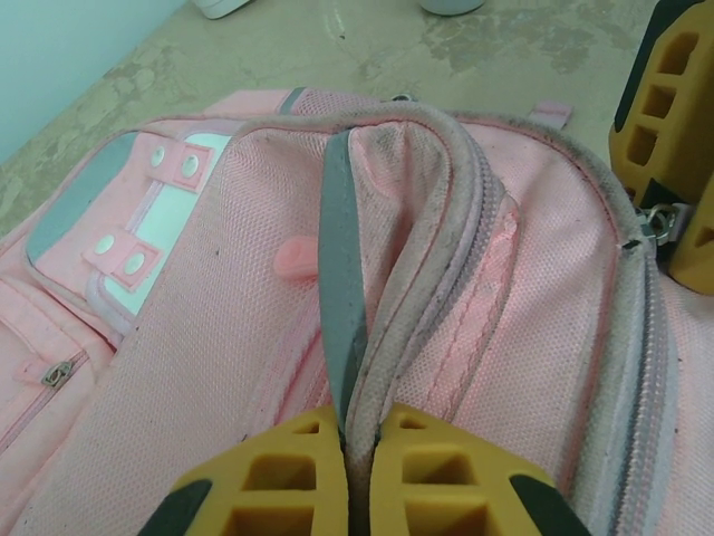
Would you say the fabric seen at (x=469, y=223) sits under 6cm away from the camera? no
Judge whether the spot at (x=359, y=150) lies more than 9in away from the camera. no
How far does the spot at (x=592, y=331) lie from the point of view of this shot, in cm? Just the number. 9.0
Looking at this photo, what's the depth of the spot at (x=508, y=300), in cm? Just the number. 9.9
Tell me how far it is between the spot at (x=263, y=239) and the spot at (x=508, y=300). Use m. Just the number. 0.085
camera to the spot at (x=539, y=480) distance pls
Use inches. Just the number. 2.4
